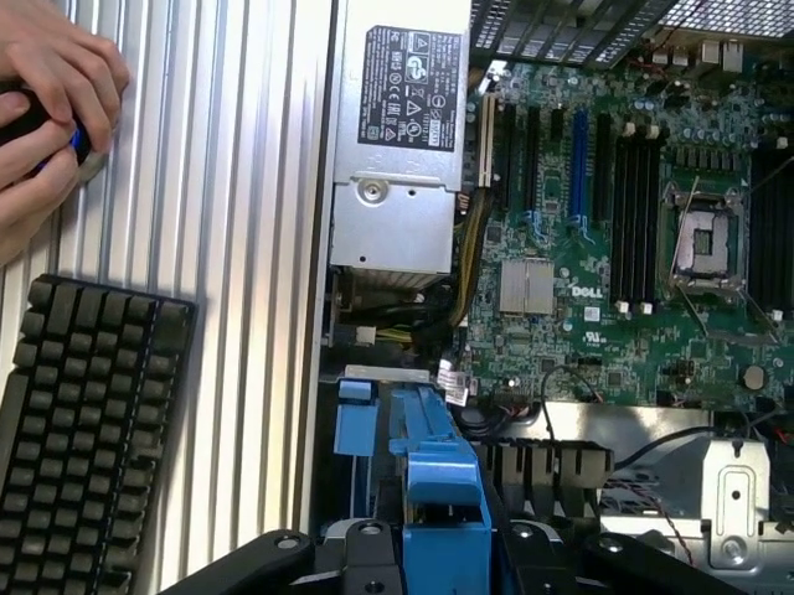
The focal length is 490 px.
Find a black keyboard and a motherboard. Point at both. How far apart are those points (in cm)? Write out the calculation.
Black keyboard: at (101, 356), depth ≈ 36.2 cm
Motherboard: at (638, 251), depth ≈ 40.4 cm
Gap in the image plane ≈ 43.1 cm
Depth gap = 40.4 − 36.2 = 4.2 cm
Distance = √(gap in the image plane² + depth gap²) = √(43.1² + 4.2²) = 43.3 cm
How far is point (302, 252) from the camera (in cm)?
41.2
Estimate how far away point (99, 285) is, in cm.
37.7
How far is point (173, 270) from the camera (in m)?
0.403
